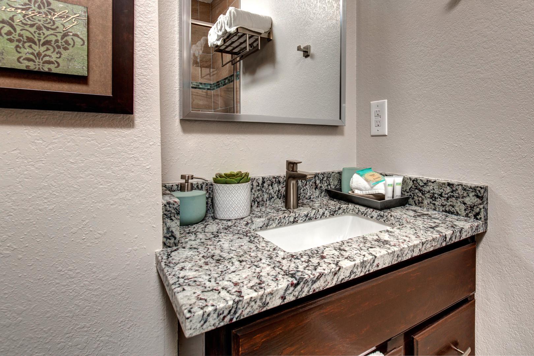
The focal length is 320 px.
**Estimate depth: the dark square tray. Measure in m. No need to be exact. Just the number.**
1.06

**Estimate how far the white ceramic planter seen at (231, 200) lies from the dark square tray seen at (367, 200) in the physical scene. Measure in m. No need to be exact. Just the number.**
0.45

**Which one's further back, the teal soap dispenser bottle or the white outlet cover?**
white outlet cover

